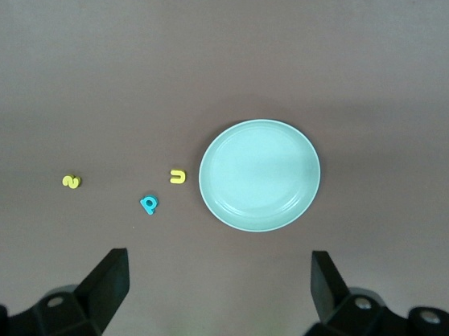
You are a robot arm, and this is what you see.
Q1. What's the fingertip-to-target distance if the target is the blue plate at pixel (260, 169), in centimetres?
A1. Approximately 36.4 cm.

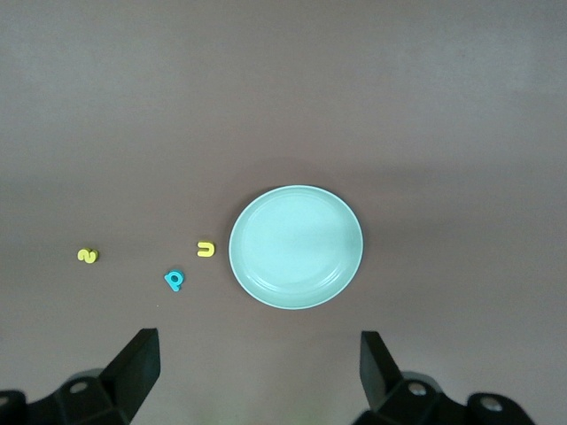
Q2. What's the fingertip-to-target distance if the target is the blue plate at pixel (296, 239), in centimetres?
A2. Approximately 36.2 cm.

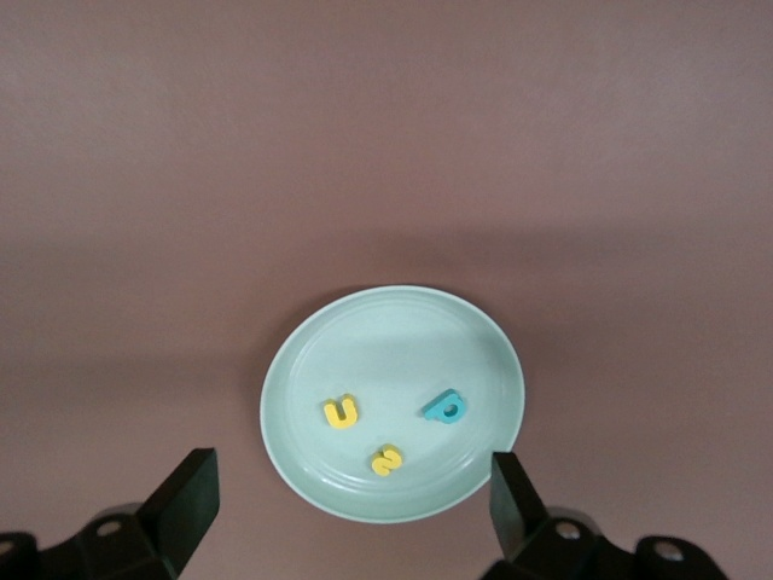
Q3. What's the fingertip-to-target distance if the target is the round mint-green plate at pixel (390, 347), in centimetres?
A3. Approximately 19.2 cm.

